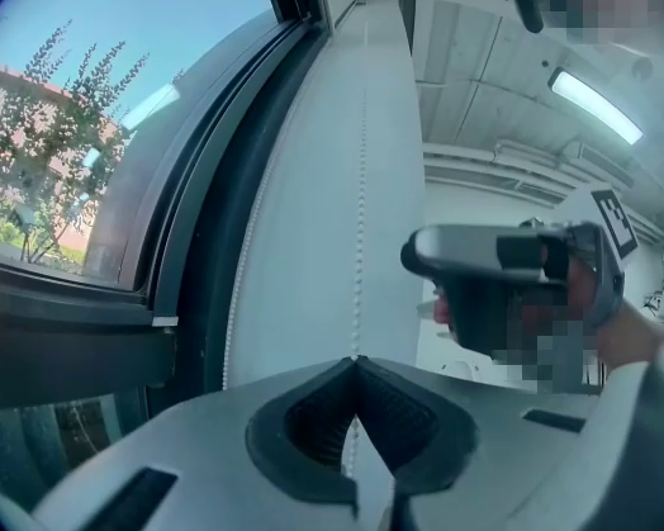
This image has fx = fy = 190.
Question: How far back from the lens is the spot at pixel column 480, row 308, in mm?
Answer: 107

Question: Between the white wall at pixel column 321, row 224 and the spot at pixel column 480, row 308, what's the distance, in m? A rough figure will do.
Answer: 0.18

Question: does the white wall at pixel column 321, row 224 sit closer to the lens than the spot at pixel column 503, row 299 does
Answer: no

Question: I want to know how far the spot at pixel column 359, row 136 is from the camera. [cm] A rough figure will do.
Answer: 25

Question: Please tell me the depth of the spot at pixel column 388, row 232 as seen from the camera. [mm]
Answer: 202

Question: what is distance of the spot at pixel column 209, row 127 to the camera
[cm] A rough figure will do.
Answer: 20

